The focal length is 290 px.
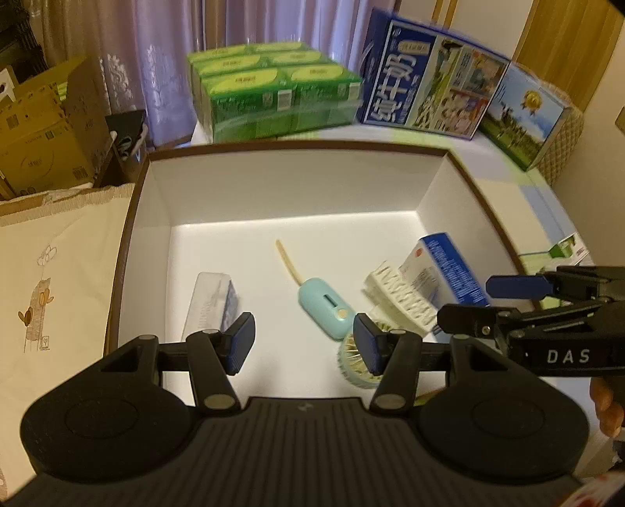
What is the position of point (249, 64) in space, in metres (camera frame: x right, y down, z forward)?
(-0.096, -0.314, 0.422)

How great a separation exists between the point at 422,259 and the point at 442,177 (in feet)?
0.386

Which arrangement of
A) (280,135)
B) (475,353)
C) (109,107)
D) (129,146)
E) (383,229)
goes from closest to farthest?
(475,353)
(383,229)
(280,135)
(129,146)
(109,107)

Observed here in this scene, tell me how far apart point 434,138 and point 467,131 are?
0.315 ft

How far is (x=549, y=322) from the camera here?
0.095 m

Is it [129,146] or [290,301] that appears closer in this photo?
[290,301]

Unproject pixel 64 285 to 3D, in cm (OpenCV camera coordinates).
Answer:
(-59.4, 9.2, 53.2)

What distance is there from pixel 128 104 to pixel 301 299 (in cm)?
157.4

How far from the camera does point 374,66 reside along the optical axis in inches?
16.44

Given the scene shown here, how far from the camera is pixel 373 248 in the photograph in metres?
0.355

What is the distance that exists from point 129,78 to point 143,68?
0.329ft

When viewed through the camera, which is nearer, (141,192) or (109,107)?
(141,192)

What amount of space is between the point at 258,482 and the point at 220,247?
308mm

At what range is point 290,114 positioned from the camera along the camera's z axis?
1.400 feet

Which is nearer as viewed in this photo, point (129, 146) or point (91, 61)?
point (91, 61)

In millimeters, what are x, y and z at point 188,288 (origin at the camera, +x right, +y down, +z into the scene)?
(-126, 43, 295)

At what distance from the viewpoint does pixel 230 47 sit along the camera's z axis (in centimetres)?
47.6

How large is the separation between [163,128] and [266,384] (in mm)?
1602

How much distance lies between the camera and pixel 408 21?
33.8 centimetres

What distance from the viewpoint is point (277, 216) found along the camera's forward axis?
35.8 cm

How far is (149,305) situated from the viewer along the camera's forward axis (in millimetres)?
228

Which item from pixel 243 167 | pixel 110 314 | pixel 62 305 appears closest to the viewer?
pixel 110 314

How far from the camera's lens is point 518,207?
1.488ft
